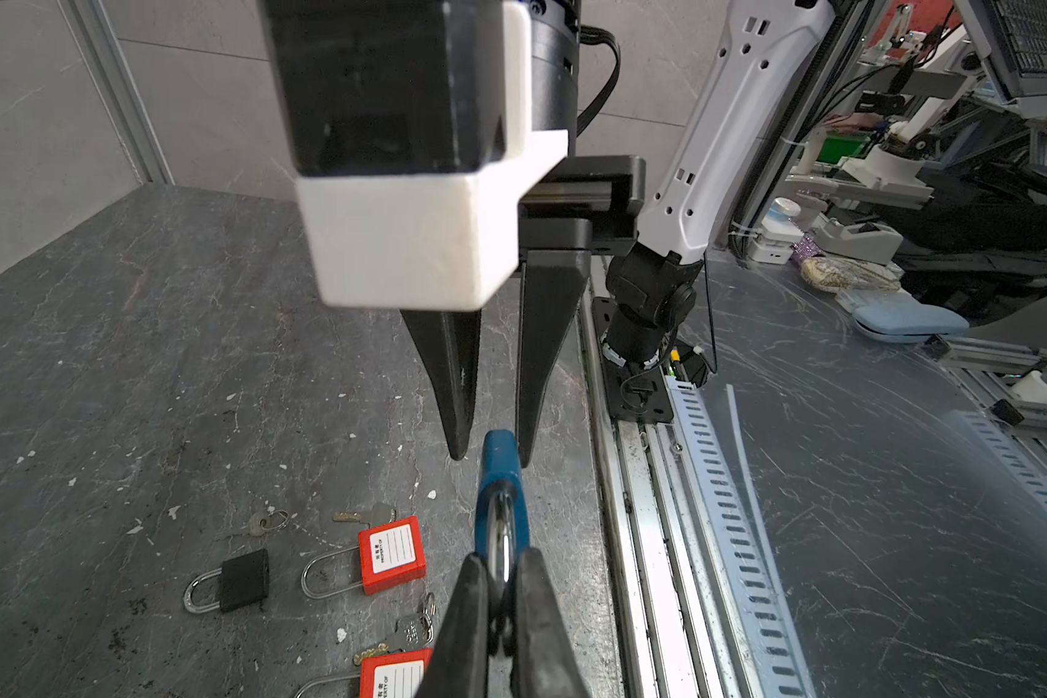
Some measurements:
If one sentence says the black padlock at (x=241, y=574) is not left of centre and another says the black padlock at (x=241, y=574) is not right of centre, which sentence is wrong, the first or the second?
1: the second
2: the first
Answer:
2: the first
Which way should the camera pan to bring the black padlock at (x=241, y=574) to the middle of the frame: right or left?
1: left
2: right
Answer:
1: left
